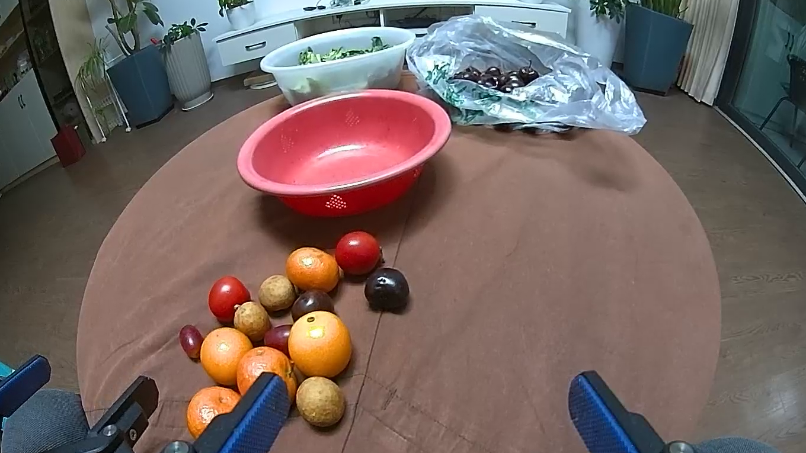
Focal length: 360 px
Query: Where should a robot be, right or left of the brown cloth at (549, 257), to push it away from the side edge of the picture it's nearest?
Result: right
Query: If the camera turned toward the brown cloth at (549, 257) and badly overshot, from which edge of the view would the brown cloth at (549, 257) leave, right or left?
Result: left
